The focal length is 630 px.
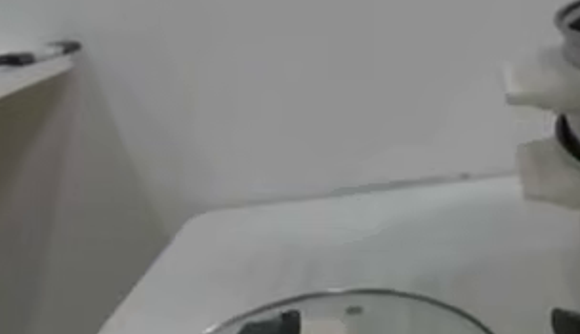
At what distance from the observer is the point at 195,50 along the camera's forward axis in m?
0.73

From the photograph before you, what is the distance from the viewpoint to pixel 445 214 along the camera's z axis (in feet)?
2.09

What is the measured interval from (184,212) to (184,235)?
0.07 m

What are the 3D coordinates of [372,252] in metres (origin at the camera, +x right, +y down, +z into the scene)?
(0.081, 0.082, 0.596)

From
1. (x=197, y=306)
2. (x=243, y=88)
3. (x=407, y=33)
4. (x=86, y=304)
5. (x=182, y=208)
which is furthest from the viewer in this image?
(x=86, y=304)

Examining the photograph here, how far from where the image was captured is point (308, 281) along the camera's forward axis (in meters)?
0.57

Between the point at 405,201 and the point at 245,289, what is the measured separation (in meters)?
0.21

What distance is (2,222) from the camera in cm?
86.2

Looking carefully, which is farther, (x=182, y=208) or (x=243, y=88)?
(x=182, y=208)

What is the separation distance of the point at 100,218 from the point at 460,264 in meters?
0.48

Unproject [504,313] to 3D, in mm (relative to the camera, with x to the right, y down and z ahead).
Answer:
(165, 113, 462)

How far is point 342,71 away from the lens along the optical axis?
69.8 cm

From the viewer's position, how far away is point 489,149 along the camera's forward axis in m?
0.69

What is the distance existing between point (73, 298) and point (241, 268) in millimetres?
359

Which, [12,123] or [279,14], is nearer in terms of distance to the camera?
[279,14]

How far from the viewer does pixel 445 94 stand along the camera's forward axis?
681 mm

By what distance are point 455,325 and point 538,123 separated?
0.31m

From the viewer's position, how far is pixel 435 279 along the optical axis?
0.53 metres

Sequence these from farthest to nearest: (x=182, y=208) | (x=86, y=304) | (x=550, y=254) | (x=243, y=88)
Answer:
(x=86, y=304), (x=182, y=208), (x=243, y=88), (x=550, y=254)

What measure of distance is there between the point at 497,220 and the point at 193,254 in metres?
0.32

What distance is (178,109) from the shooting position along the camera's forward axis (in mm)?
757

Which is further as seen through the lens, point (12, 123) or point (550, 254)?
point (12, 123)

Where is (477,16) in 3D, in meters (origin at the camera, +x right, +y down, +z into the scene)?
(0.199, -0.160, 0.644)
